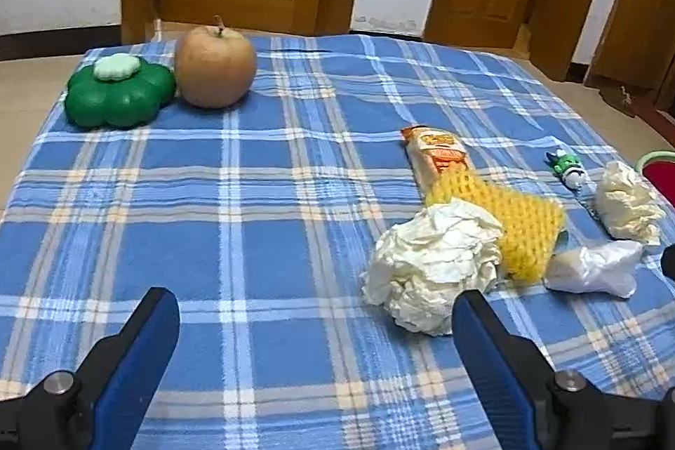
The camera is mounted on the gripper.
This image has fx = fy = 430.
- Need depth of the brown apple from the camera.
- That's 11.9 inches.
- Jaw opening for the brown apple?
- It's about 2.5 inches across.
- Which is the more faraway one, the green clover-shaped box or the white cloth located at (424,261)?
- the green clover-shaped box
